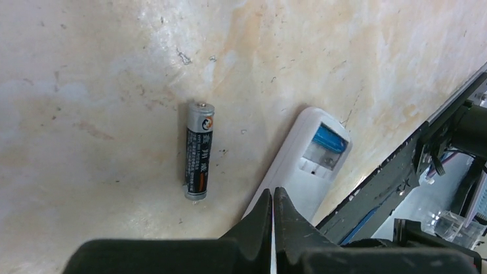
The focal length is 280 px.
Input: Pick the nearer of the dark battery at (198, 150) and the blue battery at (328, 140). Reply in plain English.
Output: In the depth comparison of the dark battery at (198, 150) and the blue battery at (328, 140), the closer one is the dark battery.
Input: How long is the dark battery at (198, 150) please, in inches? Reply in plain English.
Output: The longest visible dimension of the dark battery at (198, 150) is 1.7 in.
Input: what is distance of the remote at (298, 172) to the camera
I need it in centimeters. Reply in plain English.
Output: Relative to the camera, the remote at (298, 172) sits at a depth of 16.3 cm.
